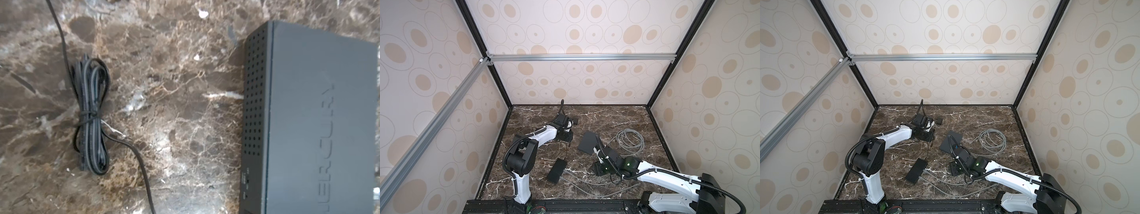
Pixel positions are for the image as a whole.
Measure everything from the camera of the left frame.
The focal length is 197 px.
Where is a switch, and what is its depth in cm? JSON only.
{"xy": [316, 146], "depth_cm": 14.0}
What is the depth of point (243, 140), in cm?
15.3
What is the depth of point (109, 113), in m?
0.132
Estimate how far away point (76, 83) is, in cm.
11.6
